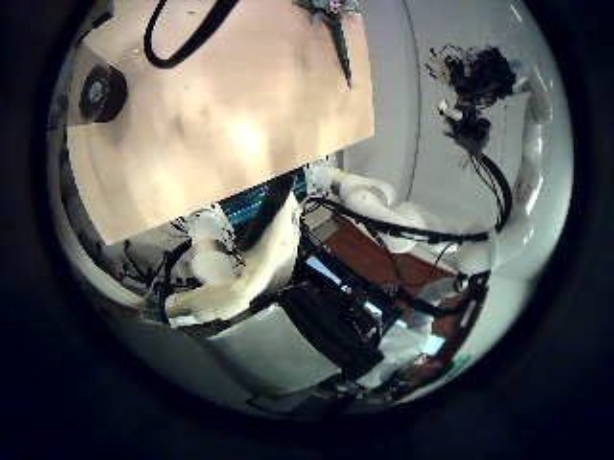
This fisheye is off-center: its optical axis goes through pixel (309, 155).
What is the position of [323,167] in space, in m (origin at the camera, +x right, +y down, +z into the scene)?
(0.055, 0.045, 0.564)

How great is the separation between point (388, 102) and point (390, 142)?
33.5 cm

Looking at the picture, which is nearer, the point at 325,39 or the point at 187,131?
the point at 187,131

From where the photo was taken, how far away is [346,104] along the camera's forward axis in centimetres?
57.5

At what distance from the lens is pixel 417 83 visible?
0.79m

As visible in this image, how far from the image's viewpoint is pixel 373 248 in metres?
1.32

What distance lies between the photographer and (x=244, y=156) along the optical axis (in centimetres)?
37.2

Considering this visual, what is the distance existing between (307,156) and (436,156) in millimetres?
986

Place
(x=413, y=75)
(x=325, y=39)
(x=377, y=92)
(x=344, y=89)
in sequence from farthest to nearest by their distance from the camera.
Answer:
(x=377, y=92), (x=413, y=75), (x=344, y=89), (x=325, y=39)

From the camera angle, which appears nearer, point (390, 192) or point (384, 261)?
point (390, 192)

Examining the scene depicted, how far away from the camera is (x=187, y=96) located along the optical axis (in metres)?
0.25

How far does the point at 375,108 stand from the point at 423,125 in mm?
423

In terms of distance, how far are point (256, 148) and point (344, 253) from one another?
5.055 feet

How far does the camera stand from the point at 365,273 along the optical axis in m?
1.09

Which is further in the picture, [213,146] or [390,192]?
[390,192]

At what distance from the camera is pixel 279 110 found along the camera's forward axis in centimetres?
40.5

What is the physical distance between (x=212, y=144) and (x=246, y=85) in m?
0.17

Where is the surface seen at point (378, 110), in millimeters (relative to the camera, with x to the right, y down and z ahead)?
(584, -384, 1114)

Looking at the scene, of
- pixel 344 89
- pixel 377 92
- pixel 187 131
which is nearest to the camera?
pixel 187 131

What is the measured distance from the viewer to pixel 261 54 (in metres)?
0.33

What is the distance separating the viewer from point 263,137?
15.54 inches

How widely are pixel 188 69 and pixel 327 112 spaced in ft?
1.46

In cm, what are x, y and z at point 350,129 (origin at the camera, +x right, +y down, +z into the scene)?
(18.1, -11.8, 62.2)
